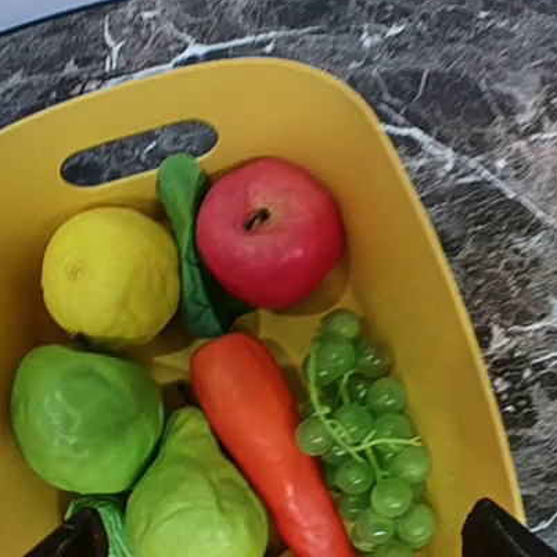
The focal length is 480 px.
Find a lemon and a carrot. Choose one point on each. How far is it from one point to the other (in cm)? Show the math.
Lemon: pixel (111, 273), depth ~ 20.9 cm
Carrot: pixel (240, 387), depth ~ 22.1 cm
Gap in the image plane ~ 7.9 cm
Depth gap = 22.1 - 20.9 = 1.2 cm
Straight-line distance = sqrt(gap in the image plane**2 + depth gap**2) = sqrt(7.9**2 + 1.2**2) = 8.0 cm
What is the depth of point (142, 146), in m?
0.311
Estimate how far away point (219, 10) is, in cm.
35.1
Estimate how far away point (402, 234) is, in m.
0.180
